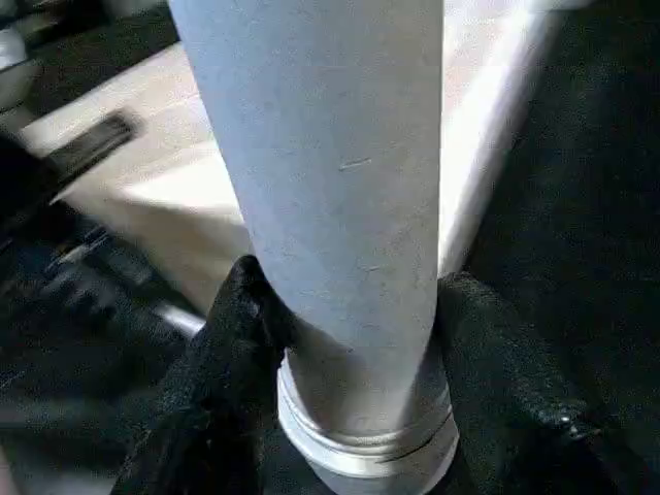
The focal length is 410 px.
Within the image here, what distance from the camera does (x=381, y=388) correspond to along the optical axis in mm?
78

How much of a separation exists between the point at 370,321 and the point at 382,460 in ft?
0.123

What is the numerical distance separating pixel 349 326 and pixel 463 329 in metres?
0.020

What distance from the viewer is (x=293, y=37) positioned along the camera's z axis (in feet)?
0.156

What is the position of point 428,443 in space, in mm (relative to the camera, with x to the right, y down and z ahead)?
(22, 42, 88)

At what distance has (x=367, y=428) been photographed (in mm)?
84

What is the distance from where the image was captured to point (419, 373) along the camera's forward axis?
3.13 inches

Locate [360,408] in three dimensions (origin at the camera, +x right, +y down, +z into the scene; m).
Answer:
(0.006, 0.032, 0.081)

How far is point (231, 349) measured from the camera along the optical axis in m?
0.063

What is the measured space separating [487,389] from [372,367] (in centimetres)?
2.1

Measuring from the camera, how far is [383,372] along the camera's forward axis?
0.076m

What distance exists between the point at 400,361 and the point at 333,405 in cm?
1.8

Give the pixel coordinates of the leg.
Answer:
(330,186)

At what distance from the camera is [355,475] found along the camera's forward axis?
3.45 inches

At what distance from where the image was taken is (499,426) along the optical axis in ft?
0.195
